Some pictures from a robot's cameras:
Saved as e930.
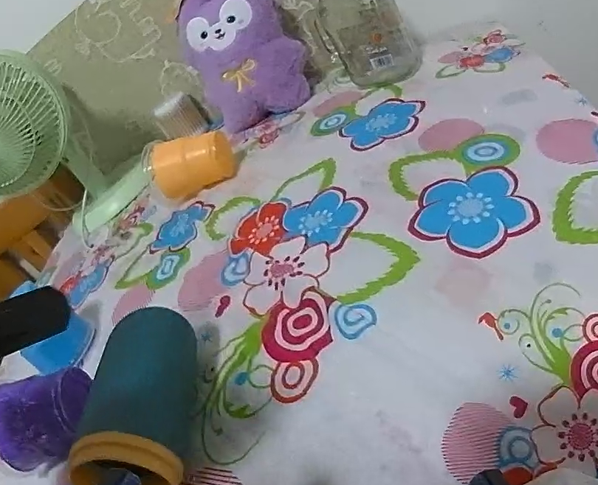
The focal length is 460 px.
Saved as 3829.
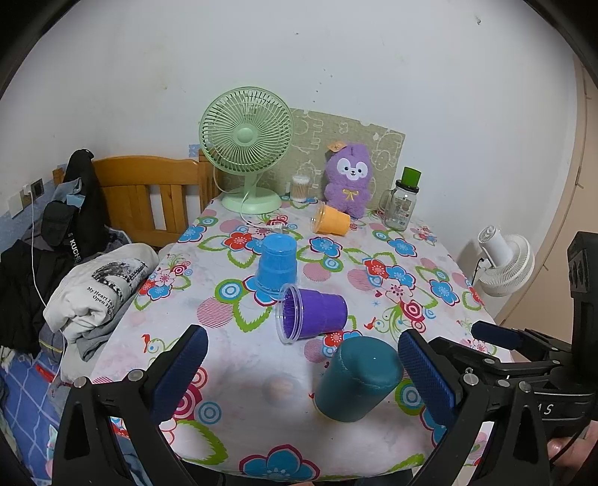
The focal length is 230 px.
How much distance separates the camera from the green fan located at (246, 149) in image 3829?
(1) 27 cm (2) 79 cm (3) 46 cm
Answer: 3
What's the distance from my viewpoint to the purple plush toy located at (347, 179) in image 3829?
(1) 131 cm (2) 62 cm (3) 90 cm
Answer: 2
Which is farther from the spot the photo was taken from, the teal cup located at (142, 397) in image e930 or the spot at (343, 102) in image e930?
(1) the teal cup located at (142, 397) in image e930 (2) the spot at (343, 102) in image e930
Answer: 2
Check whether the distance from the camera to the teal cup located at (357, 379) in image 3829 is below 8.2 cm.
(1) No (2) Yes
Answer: 1
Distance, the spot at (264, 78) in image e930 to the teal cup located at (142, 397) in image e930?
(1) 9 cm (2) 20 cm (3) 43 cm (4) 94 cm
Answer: 3
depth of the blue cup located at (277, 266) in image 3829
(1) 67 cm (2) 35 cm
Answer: 2
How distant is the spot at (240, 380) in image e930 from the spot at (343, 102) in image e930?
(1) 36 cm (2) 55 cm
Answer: 1
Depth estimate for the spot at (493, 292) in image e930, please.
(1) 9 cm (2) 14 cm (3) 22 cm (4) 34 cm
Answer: 3
